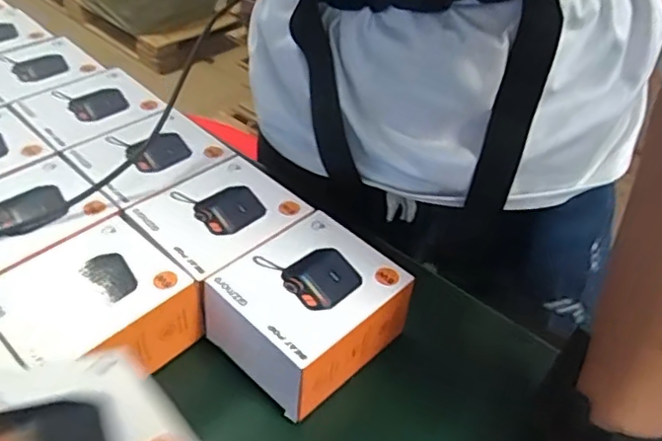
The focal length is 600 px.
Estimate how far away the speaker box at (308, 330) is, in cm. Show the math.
Edge pixels: (243, 372), (370, 245)
Physical span ≈ 13.1 cm
Span in pixels = sqrt((370 - 243)^2 + (372 - 245)^2) = 180 px
Distance = focal length * physical span / span in pixels = 600 * 13.1 / 180 = 43.7 cm
